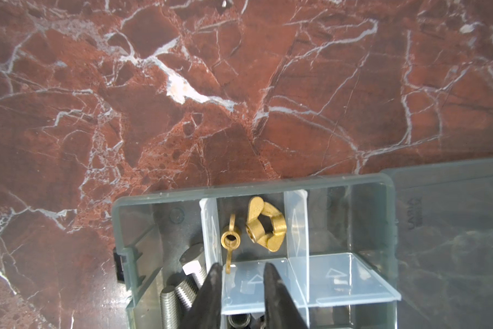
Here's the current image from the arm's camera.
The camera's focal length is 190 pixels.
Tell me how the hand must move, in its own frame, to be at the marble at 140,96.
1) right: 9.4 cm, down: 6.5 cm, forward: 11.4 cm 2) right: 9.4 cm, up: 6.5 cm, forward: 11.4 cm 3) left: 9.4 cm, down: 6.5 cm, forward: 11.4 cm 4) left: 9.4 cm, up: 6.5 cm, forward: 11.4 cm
4) left: 9.4 cm, up: 6.5 cm, forward: 11.4 cm
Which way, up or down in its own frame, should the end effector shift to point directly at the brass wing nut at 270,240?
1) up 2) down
2) down
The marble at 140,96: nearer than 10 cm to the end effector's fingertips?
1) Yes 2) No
2) No
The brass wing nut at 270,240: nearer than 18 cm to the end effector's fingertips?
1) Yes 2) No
1) Yes
